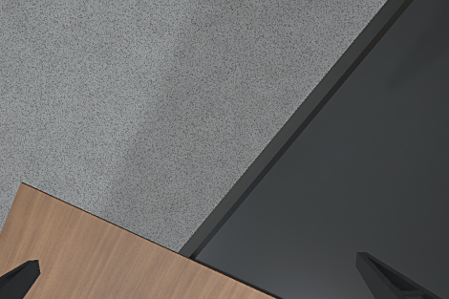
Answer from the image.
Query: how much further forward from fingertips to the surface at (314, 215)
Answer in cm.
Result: 6.8 cm
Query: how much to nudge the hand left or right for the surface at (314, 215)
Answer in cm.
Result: Right 4.9 cm
